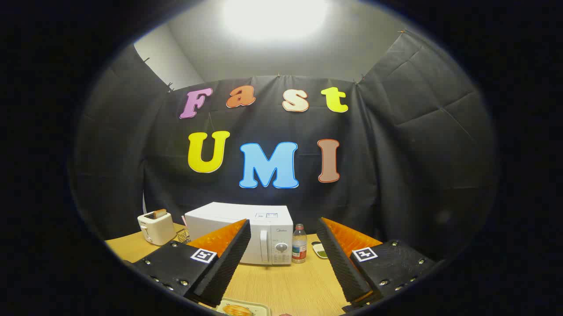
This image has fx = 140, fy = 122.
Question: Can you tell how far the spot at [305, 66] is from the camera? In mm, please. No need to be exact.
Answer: 1671 mm, roughly.

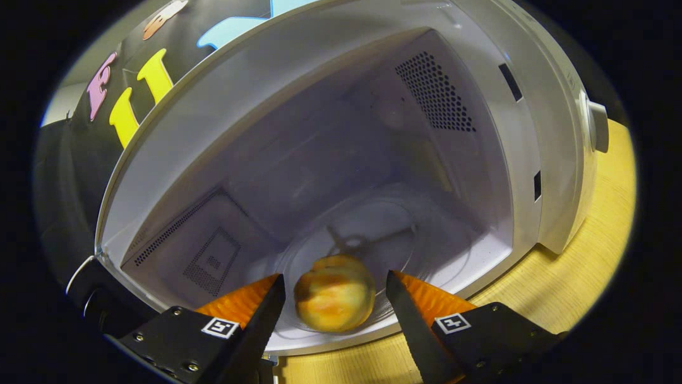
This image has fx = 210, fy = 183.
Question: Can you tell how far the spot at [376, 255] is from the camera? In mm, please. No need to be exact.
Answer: 197 mm, roughly.

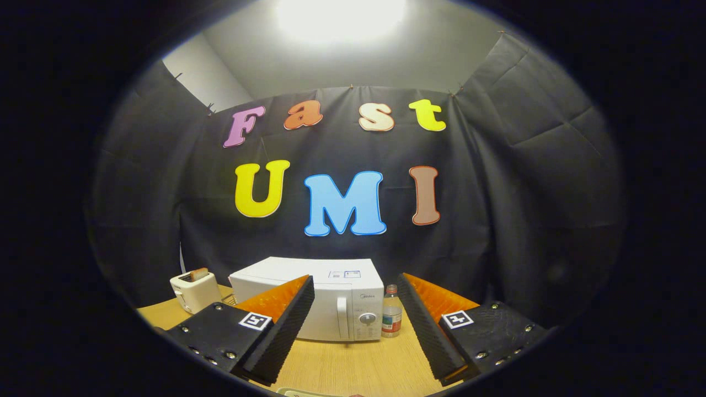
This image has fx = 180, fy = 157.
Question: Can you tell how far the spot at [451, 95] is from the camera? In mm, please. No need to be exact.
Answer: 842 mm, roughly.

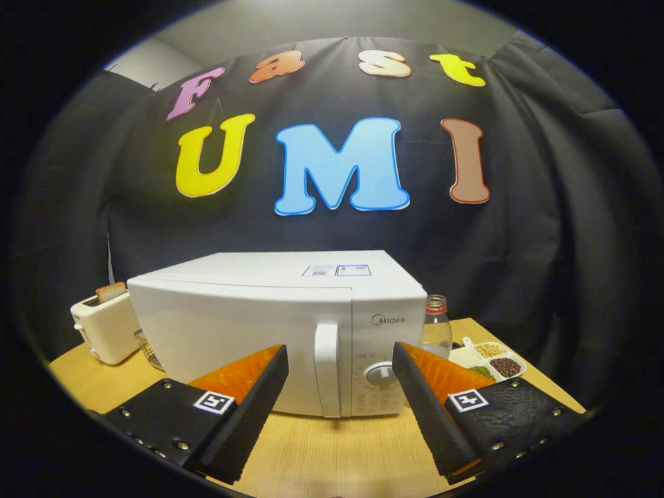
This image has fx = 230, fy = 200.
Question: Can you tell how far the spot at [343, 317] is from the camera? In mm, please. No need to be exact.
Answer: 196 mm, roughly.

